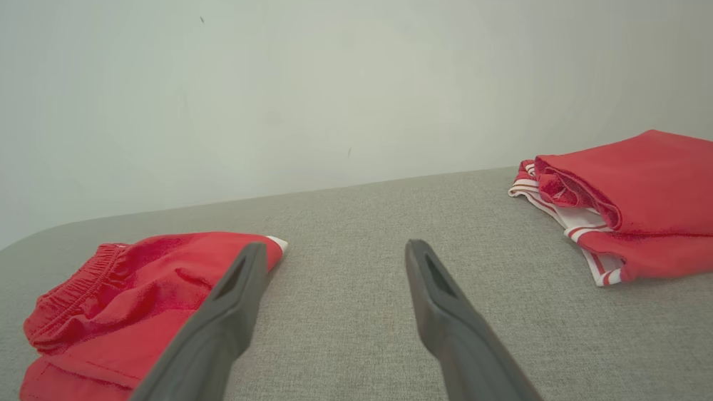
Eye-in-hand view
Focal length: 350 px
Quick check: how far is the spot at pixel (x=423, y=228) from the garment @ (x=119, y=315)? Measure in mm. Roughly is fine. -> 248
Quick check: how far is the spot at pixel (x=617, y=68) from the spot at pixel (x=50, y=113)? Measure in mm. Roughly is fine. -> 973
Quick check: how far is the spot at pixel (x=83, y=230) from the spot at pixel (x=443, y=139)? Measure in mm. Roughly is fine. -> 564
